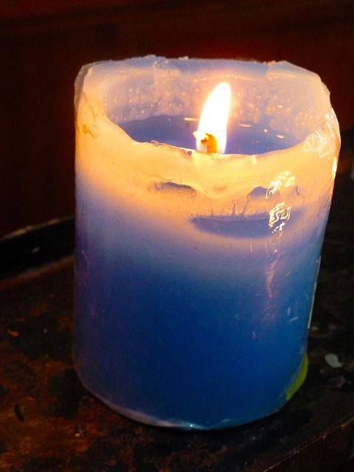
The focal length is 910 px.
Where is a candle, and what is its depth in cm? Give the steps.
Pixel: (198, 236)
Opposite edges: (186, 428), (209, 62)
Apparent span = sqrt((209 - 186)^2 + (428 - 62)^2) = 367 px
Physical span: about 10.4 cm
Depth = focal length * physical span / apparent span = 910 * 10.4 / 367 = 25.8 cm
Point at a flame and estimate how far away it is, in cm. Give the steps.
Pixel: (214, 118)
Opposite edges: (204, 150), (223, 82)
Apparent span = sqrt((223 - 204)^2 + (150 - 82)^2) = 71 px
Physical span: about 2.0 cm
Depth = focal length * physical span / apparent span = 910 * 2.0 / 71 = 25.6 cm
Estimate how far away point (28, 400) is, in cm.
27.9
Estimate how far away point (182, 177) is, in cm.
23.6
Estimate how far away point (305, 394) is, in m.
0.287
